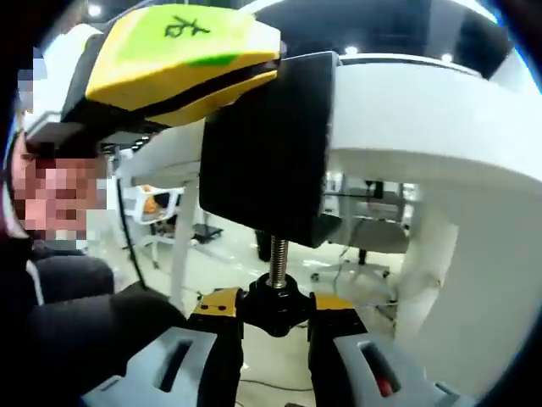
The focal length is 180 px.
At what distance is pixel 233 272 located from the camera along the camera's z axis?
1209 millimetres

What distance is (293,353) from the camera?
0.56 meters

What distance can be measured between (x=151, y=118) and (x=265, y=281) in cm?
9.7

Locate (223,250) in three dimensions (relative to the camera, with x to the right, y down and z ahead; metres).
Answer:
(-0.513, 0.435, 1.577)

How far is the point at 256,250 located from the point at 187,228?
3.621 ft

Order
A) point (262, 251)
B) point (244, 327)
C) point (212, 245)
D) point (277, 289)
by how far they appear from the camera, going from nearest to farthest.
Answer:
1. point (277, 289)
2. point (244, 327)
3. point (262, 251)
4. point (212, 245)

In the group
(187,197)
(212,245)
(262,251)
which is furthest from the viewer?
(212,245)

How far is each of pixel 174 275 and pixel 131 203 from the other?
2.984ft

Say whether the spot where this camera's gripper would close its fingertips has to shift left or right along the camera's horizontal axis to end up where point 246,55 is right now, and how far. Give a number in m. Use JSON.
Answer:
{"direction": "left", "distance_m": 0.021}

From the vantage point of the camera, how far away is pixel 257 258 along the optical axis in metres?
1.46

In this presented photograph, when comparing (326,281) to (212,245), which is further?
(212,245)

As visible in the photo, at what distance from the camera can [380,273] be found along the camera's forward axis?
1116 mm

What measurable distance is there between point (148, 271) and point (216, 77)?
1.50 metres

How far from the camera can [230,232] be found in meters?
2.06

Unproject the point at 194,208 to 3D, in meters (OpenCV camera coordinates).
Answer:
(-0.294, 0.015, 0.574)

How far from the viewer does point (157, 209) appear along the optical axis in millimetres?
1182

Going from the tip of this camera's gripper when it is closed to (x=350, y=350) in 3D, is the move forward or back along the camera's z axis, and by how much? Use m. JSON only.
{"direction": "back", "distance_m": 0.082}

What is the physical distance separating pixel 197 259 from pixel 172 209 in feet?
1.55

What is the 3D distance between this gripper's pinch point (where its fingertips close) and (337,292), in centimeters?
103.3

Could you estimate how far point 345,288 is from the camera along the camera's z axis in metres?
0.99

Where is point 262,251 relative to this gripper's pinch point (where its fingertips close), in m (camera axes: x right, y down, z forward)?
(-0.147, 0.328, 1.281)

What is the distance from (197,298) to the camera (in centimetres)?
86.8

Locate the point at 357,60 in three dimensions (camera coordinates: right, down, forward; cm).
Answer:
(133.1, -242.0, 207.5)

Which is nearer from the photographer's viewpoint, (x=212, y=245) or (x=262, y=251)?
(x=262, y=251)

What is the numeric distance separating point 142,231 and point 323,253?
1696 mm

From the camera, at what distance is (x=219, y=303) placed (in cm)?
8.3
